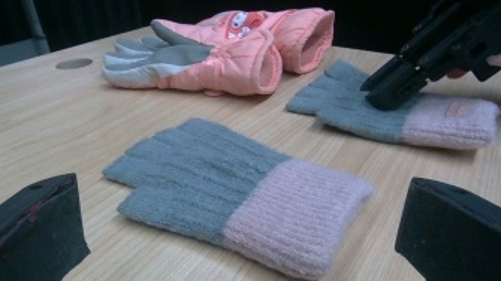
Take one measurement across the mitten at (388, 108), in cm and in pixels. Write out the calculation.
Actual size ~ 15.4 cm
Endpoints: (306, 86), (494, 137)
Apparent size = sqrt((494 - 306)**2 + (137 - 86)**2) = 195 px
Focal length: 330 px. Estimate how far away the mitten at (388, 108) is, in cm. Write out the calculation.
Distance from the camera = focal length * actual size / apparent size = 330 * 15.4 / 195 = 26.1 cm
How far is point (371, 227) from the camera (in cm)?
17.5
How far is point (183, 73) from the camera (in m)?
0.320
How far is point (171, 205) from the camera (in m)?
0.180
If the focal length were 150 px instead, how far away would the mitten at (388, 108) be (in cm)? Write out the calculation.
Distance from the camera = focal length * actual size / apparent size = 150 * 15.4 / 195 = 11.8 cm
